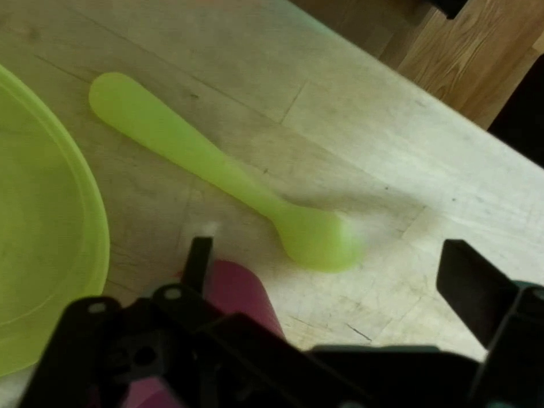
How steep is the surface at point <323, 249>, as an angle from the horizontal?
Roughly 7 deg.

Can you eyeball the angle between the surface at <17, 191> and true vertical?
Roughly 90 deg.

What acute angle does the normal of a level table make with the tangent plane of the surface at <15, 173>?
Roughly 88 deg.

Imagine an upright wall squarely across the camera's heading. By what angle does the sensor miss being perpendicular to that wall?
Roughly 29 deg.

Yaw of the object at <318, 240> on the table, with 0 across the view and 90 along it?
Roughly 44 deg.

